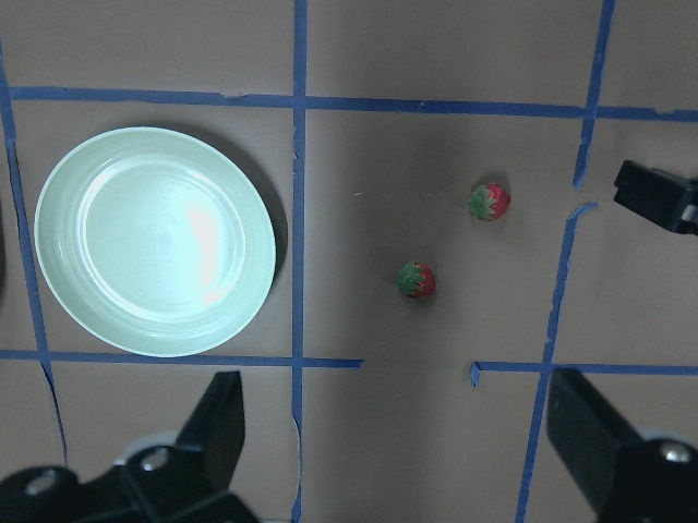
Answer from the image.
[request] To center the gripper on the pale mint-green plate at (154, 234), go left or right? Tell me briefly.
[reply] left
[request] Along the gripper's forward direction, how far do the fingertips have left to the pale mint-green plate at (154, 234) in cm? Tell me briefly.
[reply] 28.0 cm or so.
